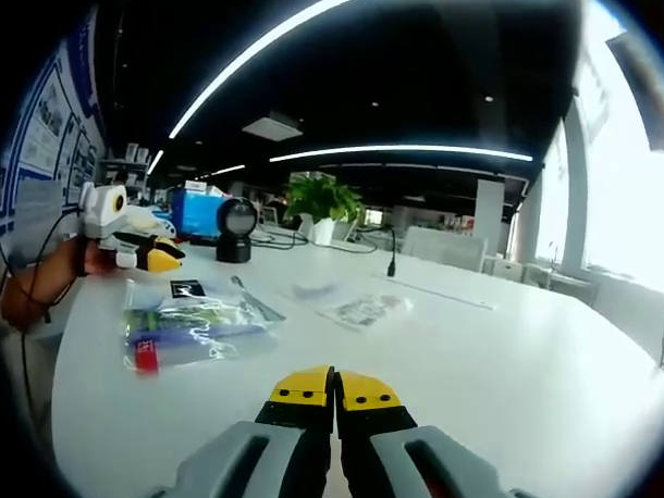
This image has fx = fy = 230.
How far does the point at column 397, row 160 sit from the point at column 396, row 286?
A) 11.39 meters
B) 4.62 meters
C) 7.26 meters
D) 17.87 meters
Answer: B
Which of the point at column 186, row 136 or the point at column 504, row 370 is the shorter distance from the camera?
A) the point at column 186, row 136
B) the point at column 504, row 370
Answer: B
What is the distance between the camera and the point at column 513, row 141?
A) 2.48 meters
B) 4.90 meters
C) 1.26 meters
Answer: A
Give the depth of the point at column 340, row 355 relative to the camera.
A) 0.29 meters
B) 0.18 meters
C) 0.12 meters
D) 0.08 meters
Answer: B
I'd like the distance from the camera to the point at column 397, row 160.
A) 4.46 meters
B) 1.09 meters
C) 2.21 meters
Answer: A
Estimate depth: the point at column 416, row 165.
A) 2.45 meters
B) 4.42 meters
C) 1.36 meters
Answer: B
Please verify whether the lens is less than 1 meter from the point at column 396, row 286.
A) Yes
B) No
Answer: A
